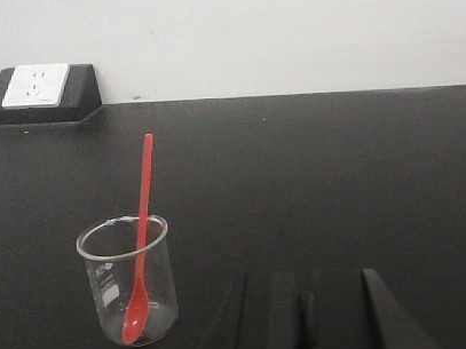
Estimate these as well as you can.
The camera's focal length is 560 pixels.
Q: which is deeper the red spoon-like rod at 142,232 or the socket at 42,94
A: socket
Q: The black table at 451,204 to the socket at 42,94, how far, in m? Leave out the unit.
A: 0.635
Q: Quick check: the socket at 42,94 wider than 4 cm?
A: Yes.
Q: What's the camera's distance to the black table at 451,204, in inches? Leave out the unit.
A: 21.0
